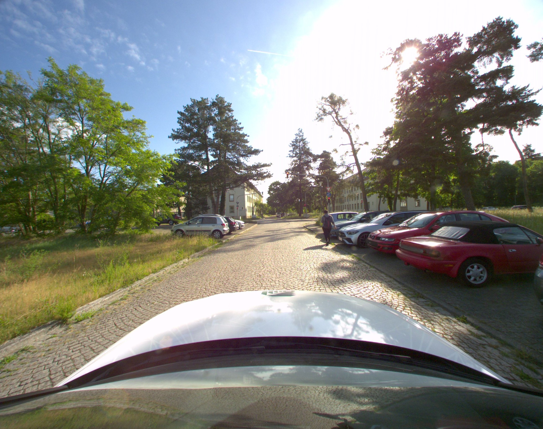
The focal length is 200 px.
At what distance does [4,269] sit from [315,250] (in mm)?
9615

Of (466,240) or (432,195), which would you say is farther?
(432,195)

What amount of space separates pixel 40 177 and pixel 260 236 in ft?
36.9

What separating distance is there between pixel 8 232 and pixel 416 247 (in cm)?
2030

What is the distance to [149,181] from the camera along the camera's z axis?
11.8 meters

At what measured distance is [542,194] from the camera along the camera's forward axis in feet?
218

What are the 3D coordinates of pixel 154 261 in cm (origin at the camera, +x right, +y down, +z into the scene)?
(-386, 152, 651)

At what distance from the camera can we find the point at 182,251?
731 centimetres

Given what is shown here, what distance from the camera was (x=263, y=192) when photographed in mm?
52848

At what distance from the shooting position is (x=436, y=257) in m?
4.14

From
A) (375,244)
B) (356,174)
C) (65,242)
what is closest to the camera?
(375,244)

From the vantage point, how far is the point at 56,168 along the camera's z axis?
10439 millimetres

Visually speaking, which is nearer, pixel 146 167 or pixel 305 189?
pixel 146 167

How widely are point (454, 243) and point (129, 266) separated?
7.90 metres

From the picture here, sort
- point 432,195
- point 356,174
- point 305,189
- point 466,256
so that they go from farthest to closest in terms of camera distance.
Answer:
1. point 305,189
2. point 356,174
3. point 432,195
4. point 466,256

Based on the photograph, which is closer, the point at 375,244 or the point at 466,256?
the point at 466,256

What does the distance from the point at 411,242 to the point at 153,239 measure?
12549 millimetres

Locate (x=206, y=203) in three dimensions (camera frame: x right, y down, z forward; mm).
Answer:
(-19762, -2900, 58177)

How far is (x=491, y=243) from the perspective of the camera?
4015 mm

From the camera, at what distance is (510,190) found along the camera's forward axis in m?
79.4

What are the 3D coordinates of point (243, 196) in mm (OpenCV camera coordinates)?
(-9918, -5104, 62392)

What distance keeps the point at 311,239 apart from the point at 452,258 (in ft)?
25.8

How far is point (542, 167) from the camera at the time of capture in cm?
6795
